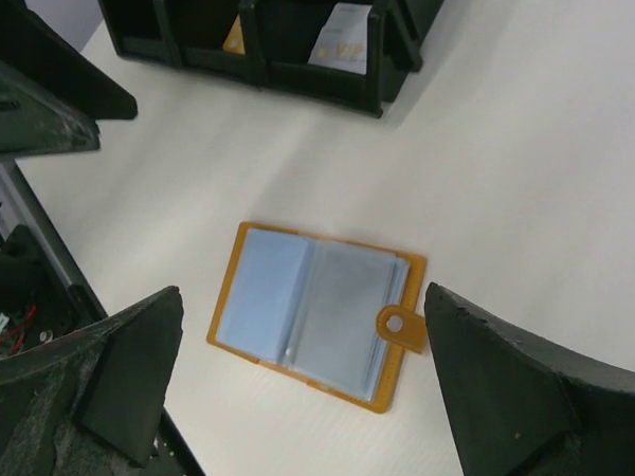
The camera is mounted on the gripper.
<question>Is the camera closer to the spot at (294, 224) than to the spot at (434, 428)?</question>
<answer>no</answer>
<question>Relative to the camera, is the printed card @ (341, 39) farther off than the spot at (384, 408)?</question>
<answer>yes</answer>
<question>Which is closest to the camera between the spot at (597, 156) and the spot at (77, 18)?</question>
<answer>spot at (597, 156)</answer>
<question>What distance is the spot at (72, 219) from the camera at in millimetres? Digits only.</question>
<answer>484</answer>
<question>Judging from the image, how far is the spot at (613, 113) from the spot at (434, 428) in millimetres? Digits only.</question>
<answer>217</answer>
